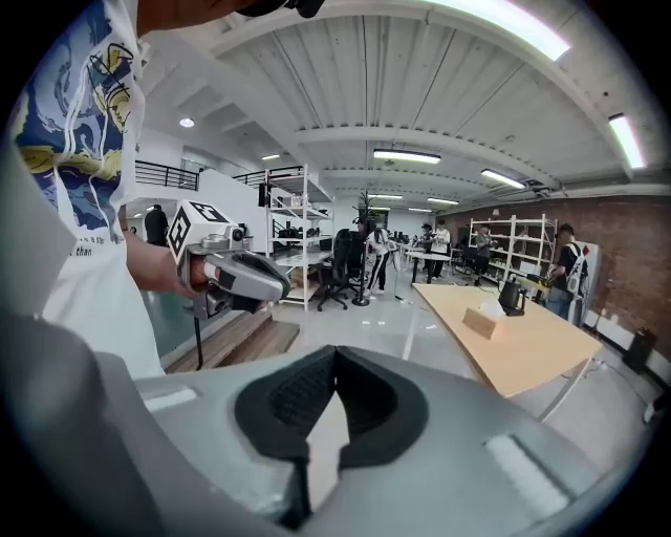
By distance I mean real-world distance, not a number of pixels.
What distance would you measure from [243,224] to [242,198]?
3.607 ft

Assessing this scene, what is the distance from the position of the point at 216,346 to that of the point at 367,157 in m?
4.136

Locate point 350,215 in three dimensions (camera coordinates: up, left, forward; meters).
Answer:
(2.039, -0.502, 6.031)

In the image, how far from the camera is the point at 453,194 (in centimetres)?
469.2

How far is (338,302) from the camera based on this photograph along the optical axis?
2.512 metres

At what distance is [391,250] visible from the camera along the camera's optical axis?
2.389m

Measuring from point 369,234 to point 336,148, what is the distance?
81.86 inches

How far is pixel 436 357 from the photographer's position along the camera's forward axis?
135.9 centimetres

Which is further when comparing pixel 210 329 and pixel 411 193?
pixel 411 193

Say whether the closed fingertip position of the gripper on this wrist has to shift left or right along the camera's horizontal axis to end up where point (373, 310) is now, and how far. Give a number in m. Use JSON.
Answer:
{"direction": "right", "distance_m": 0.546}

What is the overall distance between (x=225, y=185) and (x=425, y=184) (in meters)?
7.265

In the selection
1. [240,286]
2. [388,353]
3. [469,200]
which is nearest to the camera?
[240,286]

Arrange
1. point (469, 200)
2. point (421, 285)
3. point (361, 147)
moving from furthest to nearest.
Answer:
point (469, 200)
point (361, 147)
point (421, 285)

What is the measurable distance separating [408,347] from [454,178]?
15.420 feet

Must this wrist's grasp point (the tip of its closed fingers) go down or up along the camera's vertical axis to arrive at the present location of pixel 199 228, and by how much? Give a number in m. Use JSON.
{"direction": "up", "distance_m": 0.101}

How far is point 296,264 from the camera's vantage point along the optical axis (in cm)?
208.5

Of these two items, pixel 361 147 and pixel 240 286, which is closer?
pixel 240 286

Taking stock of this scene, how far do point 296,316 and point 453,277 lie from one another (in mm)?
4645

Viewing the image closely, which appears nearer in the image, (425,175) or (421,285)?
(421,285)

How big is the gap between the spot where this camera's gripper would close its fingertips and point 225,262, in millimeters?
143

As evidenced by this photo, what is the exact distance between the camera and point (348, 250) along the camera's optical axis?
2.186 metres

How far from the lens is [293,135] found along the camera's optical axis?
2164 millimetres

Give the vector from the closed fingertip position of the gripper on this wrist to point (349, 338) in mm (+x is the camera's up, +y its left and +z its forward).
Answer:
(-740, -138, 1566)

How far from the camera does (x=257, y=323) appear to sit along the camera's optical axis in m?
1.474

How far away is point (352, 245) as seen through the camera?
247.1 centimetres

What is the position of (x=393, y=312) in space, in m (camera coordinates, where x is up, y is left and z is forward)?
(-0.680, -0.846, 2.275)

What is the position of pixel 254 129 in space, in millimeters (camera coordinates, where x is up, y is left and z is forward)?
(5663, 3437, 4797)
